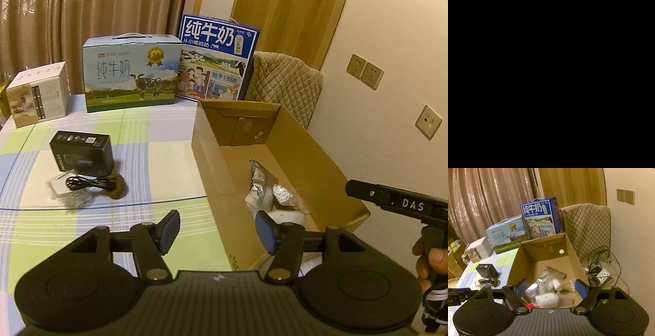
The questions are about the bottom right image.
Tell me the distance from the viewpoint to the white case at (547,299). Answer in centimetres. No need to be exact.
27 cm
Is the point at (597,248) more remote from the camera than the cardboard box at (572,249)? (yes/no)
yes
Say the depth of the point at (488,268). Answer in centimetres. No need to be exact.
43 cm
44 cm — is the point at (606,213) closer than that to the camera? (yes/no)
no
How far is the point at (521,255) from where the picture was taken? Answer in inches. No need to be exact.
17 in
